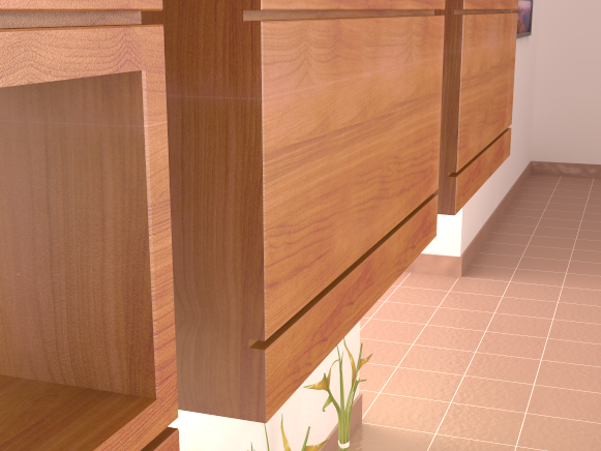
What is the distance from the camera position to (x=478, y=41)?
2101 mm

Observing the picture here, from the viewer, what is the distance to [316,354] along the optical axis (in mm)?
1137

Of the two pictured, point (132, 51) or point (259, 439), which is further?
point (259, 439)

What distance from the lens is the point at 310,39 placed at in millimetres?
1031

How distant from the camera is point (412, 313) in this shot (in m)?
3.83

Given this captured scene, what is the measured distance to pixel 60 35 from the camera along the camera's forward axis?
1.92ft

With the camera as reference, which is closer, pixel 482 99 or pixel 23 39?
pixel 23 39

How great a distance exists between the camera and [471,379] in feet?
10.3

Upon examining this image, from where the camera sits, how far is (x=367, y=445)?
2.67 metres

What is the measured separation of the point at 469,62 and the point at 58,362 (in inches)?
56.6

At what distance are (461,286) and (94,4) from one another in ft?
12.2

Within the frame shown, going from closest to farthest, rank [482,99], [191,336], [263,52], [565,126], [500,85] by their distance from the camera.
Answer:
[263,52]
[191,336]
[482,99]
[500,85]
[565,126]

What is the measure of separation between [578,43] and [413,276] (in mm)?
3268

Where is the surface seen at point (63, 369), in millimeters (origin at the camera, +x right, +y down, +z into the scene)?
(-200, 122, 774)

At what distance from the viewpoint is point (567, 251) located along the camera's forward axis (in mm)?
4806

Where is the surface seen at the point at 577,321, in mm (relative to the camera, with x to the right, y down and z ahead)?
(1133, 391, 3732)

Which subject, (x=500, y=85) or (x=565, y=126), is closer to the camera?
(x=500, y=85)

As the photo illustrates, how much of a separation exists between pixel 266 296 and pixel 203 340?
94 millimetres

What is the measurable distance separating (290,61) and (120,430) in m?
0.45

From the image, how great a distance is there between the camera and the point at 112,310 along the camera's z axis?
0.74 metres

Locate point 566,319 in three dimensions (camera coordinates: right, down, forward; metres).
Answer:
(1.09, 0.39, 3.76)

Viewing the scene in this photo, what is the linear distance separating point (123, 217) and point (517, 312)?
10.9 feet

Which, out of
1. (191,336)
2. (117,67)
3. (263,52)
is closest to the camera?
(117,67)
